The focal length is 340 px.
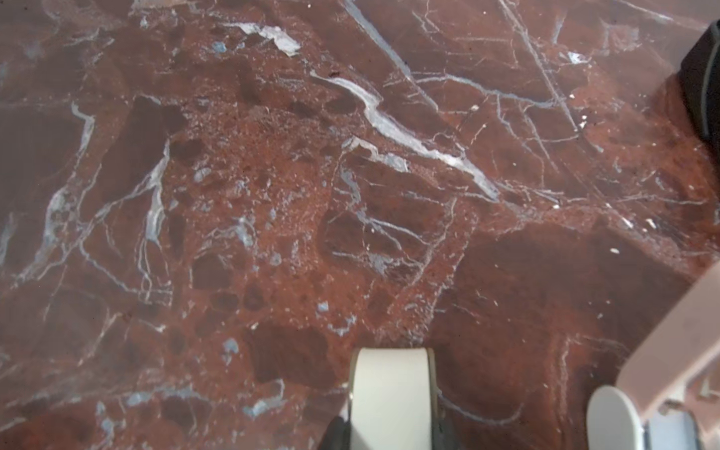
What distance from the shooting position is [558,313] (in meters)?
0.13

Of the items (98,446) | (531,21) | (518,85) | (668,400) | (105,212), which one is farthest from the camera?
(531,21)

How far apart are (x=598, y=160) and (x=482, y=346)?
11.4cm

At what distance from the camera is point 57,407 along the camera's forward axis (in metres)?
0.13

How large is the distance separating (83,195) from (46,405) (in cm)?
8.7

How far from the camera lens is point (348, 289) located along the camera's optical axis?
143mm

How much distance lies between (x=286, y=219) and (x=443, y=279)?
0.08m

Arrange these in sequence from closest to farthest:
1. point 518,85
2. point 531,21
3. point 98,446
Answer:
point 98,446 → point 518,85 → point 531,21

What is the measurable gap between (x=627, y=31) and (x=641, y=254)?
15.6 centimetres

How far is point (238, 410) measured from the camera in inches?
4.87

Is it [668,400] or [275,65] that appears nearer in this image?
[668,400]

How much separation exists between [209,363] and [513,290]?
0.12 metres

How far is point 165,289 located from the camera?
0.15 metres

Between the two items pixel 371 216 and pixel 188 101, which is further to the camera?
pixel 188 101

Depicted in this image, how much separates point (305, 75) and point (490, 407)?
186mm

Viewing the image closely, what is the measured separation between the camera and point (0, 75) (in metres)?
0.21

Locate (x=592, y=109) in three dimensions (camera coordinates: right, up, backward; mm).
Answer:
(132, 61, -184)

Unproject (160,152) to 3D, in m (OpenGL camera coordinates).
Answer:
(-0.100, 0.034, -0.182)

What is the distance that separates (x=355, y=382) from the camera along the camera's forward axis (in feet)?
0.31

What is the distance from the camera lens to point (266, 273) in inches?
5.83

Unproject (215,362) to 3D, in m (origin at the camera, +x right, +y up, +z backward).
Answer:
(-0.055, -0.050, -0.132)

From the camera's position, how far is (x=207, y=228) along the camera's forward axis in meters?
0.16

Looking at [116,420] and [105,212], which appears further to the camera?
[105,212]
